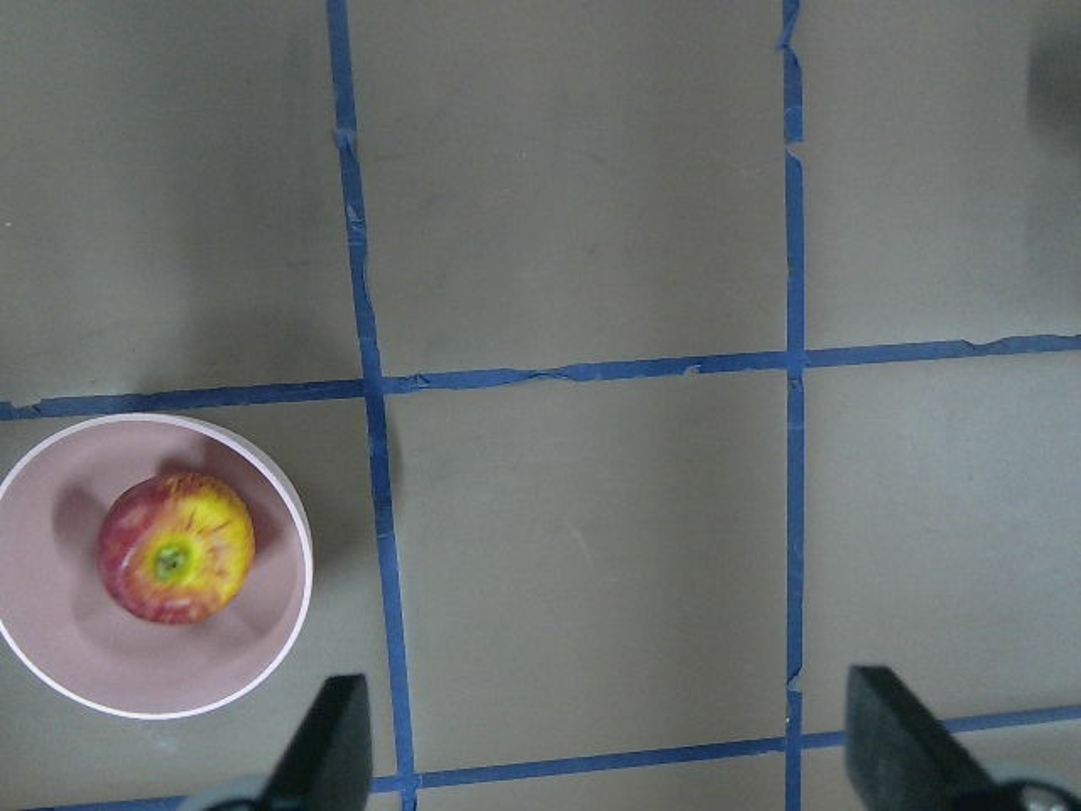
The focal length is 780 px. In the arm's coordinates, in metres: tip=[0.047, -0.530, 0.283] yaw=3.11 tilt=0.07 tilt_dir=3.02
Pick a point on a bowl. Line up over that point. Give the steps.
Bowl: at (125, 666)
Going straight down, the gripper lands at: (532, 461)
Error right in the image: about -0.211 m
Error up in the image: about -0.093 m
Image right, in the arm's axes = (cos(yaw), sin(yaw)) = (cos(3.11), sin(3.11)) = (-1.000, 0.032)
Image up, in the arm's axes = (-sin(yaw), cos(yaw)) = (-0.032, -1.000)
Move = error right * image right + error up * image up = -0.211 * (-1.000, 0.032) + (-0.093) * (-0.032, -1.000) = (0.214, 0.086) m
Goal = tip + move = (0.047, -0.530) + (0.214, 0.086) = (0.261, -0.444) m
Length of the move = sqrt(0.214^2 + 0.086^2) = 0.231 m
Lined up before the move (within 0.02 m)? 0.231 >= 0.02, so no
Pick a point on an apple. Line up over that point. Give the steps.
Apple: at (178, 536)
Going straight down, the gripper lands at: (532, 461)
Error right in the image: about -0.175 m
Error up in the image: about -0.023 m
Image right, in the arm's axes = (cos(yaw), sin(yaw)) = (cos(3.11), sin(3.11)) = (-1.000, 0.032)
Image up, in the arm's axes = (-sin(yaw), cos(yaw)) = (-0.032, -1.000)
Move = error right * image right + error up * image up = -0.175 * (-1.000, 0.032) + (-0.023) * (-0.032, -1.000) = (0.176, 0.017) m
Goal = tip + move = (0.047, -0.530) + (0.176, 0.017) = (0.223, -0.513) m
Length of the move = sqrt(0.176^2 + 0.017^2) = 0.177 m
Lined up before the move (within 0.02 m)? 0.177 >= 0.02, so no
